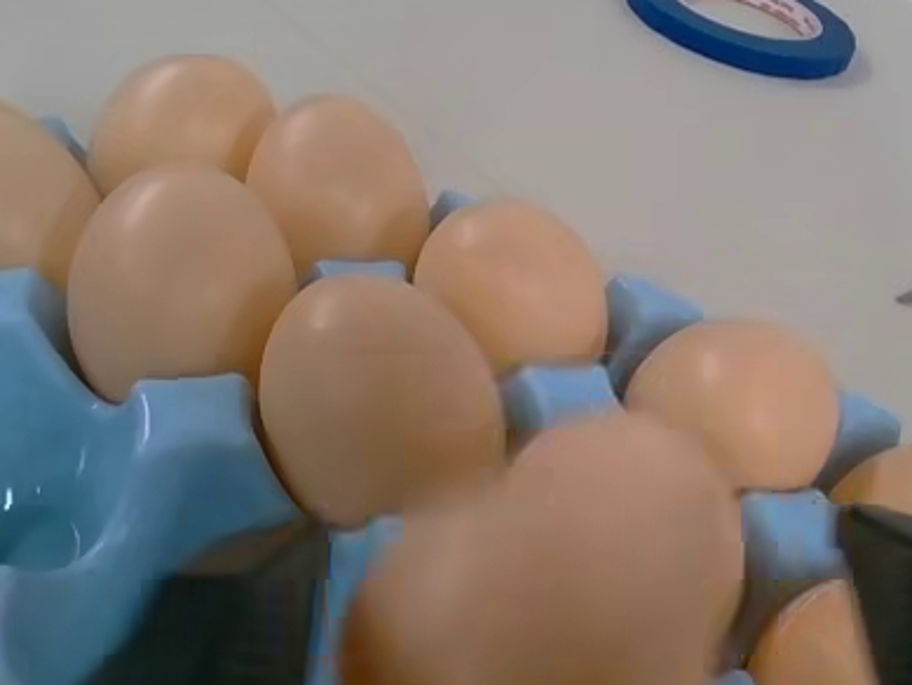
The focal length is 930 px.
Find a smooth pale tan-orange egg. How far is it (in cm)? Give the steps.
Pixel: (181, 277)
Opposite edges: (69, 293), (290, 262)
Size in the image = √((290 - 69)² + (293 - 262)²) = 223 px
Actual size ≈ 3.7 cm
Depth = focal length · actual size / size in the image = 930 · 3.7 / 223 = 15.4 cm
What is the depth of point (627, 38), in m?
0.41
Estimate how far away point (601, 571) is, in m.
0.11
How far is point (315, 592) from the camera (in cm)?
9.3
